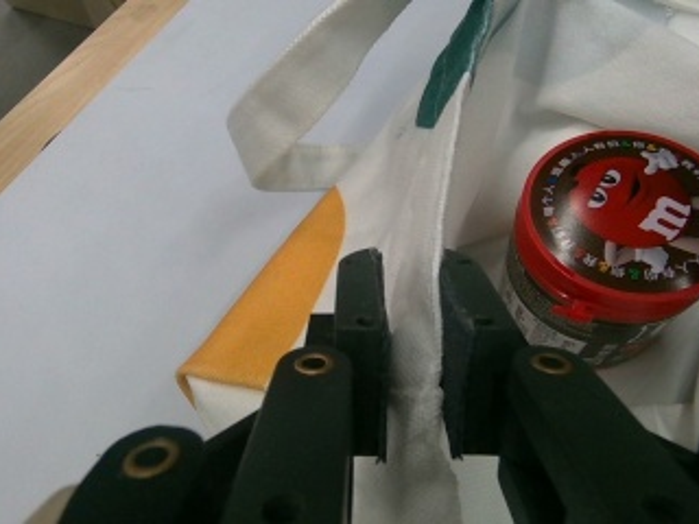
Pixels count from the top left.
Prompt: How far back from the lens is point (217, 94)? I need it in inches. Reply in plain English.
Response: The range from the camera to point (217, 94) is 12.4 in.

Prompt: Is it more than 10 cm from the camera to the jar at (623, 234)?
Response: Yes

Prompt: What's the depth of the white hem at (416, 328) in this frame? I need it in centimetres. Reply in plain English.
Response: From where the picture was taken, the white hem at (416, 328) is about 8.9 cm away.

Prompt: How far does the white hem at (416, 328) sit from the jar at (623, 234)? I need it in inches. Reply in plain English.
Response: Straight-line distance, the jar at (623, 234) to the white hem at (416, 328): 3.5 in.

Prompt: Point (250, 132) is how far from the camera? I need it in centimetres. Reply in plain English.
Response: Point (250, 132) has a depth from the camera of 18.2 cm.

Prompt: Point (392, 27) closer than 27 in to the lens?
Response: Yes

